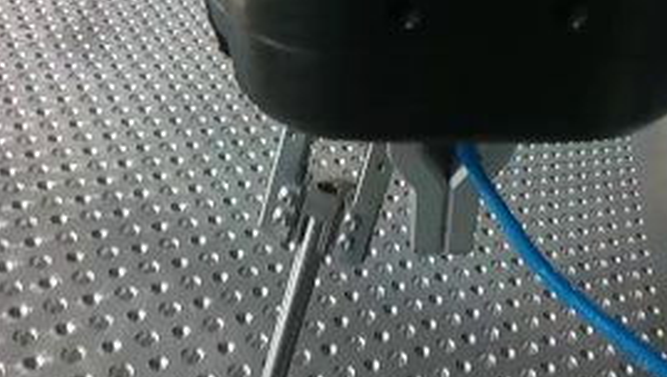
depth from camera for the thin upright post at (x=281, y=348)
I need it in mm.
I'd say 237 millimetres.
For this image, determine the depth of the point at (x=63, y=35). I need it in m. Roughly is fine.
Roughly 0.53 metres from the viewpoint.
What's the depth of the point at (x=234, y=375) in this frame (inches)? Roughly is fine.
Its depth is about 12 inches.
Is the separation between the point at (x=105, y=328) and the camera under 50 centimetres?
yes
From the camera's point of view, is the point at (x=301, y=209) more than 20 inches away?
no
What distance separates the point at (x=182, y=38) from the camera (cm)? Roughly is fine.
Roughly 57 centimetres from the viewpoint.
